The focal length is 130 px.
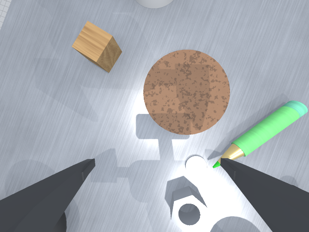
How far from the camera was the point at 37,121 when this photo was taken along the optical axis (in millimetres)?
152

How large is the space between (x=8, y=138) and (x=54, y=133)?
0.192 ft

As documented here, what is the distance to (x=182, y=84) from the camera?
0.453 ft

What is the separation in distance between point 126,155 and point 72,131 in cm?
6.8

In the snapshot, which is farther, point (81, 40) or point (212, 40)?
point (212, 40)

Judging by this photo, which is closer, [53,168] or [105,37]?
[105,37]

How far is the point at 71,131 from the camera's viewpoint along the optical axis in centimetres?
14.9

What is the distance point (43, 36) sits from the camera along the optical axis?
0.153 meters

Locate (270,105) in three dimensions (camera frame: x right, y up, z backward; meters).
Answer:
(0.123, 0.012, -0.136)

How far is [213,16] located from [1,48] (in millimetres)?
254

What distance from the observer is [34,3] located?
0.155 metres

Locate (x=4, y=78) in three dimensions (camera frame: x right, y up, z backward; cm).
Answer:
(-18.1, 4.5, -15.5)

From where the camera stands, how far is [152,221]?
0.141 m

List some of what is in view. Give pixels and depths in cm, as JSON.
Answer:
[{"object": "coaster", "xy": [186, 92], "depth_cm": 13.8}, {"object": "marker", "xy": [264, 130], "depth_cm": 12.1}, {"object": "coin", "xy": [196, 165], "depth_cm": 13.7}, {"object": "cube", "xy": [97, 46], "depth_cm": 11.9}, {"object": "nut", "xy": [191, 217], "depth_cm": 13.1}]

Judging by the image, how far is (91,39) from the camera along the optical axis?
12.0 cm

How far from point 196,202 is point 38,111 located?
7.90 inches

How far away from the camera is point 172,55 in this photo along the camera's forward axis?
0.139 meters

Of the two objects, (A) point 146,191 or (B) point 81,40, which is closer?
(B) point 81,40
